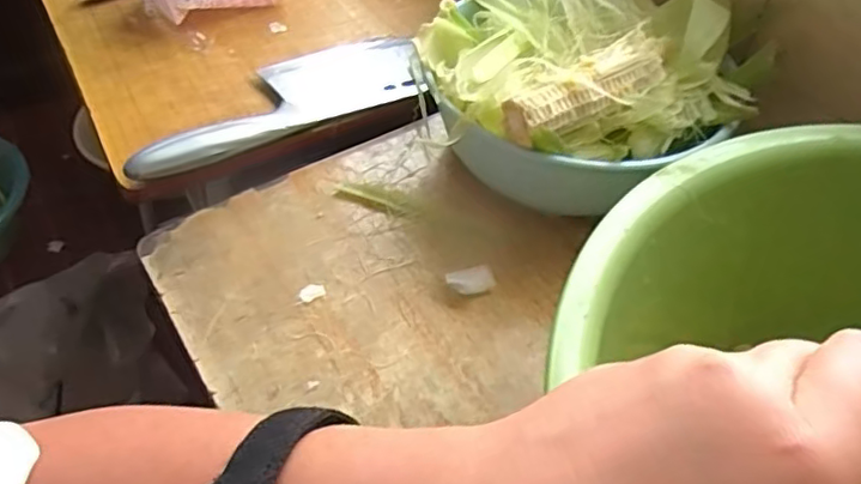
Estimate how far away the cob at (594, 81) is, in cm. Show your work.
Edges: (506, 134), (663, 53)
Actual span ≈ 9.8 cm
Apparent span = √((663 - 506)² + (134 - 53)²) = 177 px
Focal length ≈ 690 px
Depth = focal length × actual span / apparent span = 690 × 9.8 / 177 = 38.2 cm
